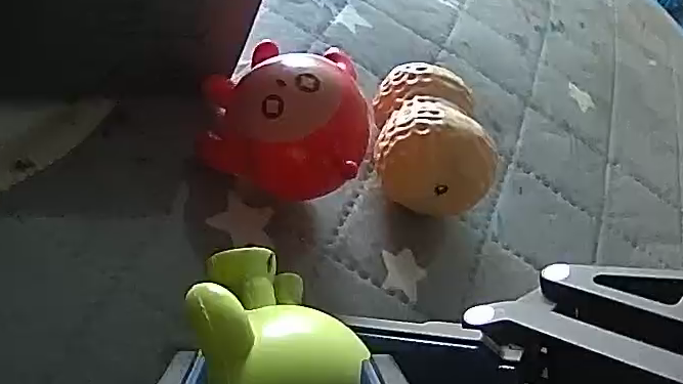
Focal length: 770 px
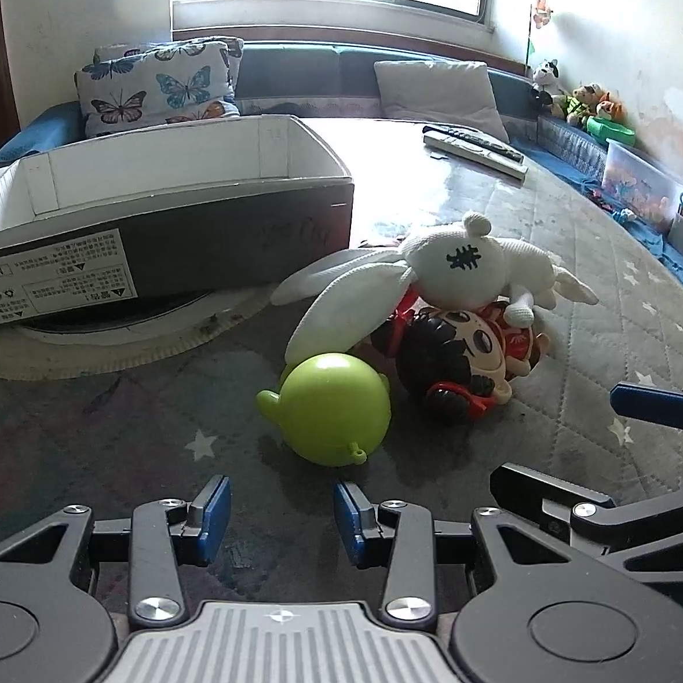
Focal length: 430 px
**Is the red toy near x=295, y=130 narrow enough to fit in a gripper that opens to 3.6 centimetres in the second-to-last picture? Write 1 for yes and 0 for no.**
0

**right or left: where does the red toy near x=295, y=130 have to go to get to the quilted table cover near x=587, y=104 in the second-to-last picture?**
right

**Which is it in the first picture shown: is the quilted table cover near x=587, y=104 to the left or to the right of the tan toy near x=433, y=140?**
right

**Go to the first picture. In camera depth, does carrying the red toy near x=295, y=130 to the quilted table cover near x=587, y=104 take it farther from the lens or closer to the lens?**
farther

